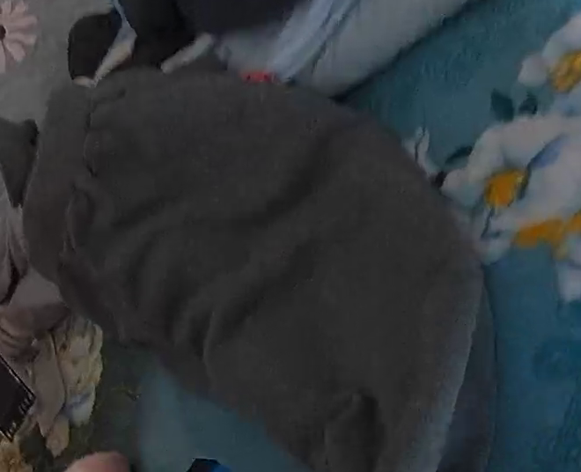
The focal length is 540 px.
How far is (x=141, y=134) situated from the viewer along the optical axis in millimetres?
327

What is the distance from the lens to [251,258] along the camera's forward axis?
29.4cm

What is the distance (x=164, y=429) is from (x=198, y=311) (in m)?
0.104

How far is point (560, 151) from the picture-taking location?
218 mm

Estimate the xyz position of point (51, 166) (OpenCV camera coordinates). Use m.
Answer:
(-0.168, -0.052, 0.351)

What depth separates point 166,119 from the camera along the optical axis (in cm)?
32.0

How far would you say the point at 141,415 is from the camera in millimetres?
384

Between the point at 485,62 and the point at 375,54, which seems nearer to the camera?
the point at 485,62

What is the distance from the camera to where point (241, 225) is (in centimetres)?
30.0

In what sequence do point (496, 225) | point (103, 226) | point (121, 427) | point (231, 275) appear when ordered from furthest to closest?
point (121, 427) → point (103, 226) → point (231, 275) → point (496, 225)

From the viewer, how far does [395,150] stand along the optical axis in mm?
276

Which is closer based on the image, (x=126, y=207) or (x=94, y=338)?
(x=126, y=207)

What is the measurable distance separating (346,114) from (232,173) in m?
0.070

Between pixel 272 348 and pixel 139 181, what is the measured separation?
138 mm

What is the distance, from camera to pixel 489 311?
8.26 inches

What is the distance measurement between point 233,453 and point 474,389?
6.33 inches

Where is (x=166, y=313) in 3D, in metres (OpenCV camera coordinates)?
(-0.077, 0.045, 0.327)

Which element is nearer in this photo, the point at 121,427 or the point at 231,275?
the point at 231,275

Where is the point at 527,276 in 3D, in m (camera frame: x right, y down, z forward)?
(0.097, 0.015, 0.208)

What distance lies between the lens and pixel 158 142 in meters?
0.324

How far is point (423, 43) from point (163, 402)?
29.4cm

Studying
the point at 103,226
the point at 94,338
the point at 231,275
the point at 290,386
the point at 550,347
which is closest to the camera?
the point at 550,347

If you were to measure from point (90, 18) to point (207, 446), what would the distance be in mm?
609
